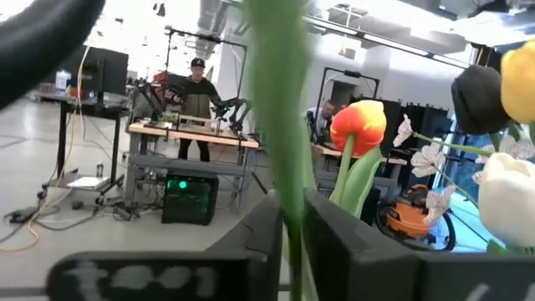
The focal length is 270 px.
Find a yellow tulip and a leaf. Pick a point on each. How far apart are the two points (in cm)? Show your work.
Yellow tulip: at (519, 58), depth ~ 14.0 cm
Leaf: at (359, 182), depth ~ 14.2 cm
Offset in the image plane ~ 10.5 cm
Depth offset = 14.2 - 14.0 = 0.2 cm
Straight-line distance = sqrt(offset in the image plane**2 + depth offset**2) = sqrt(10.5**2 + 0.2**2) = 10.5 cm
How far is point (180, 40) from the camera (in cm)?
332.9
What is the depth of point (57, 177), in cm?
275.0
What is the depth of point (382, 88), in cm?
421.9
